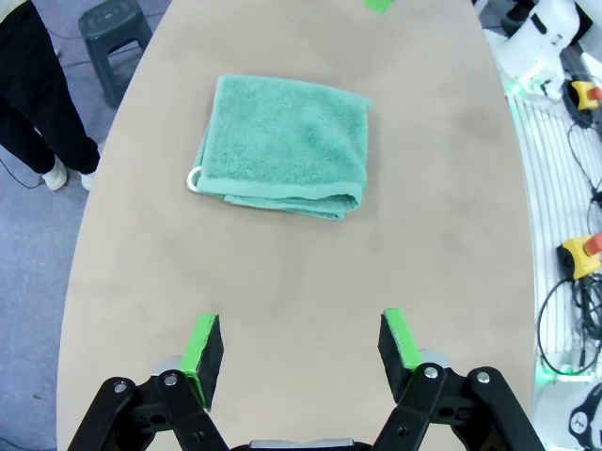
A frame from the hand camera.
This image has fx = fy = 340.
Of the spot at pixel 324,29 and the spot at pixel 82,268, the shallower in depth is the spot at pixel 82,268.
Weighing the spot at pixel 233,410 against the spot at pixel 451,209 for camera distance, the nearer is the spot at pixel 233,410.
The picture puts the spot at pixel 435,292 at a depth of 37.7 centimeters.
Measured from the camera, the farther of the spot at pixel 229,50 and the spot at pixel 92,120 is the spot at pixel 92,120.
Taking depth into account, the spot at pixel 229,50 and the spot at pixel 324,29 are 15.8 centimeters apart.
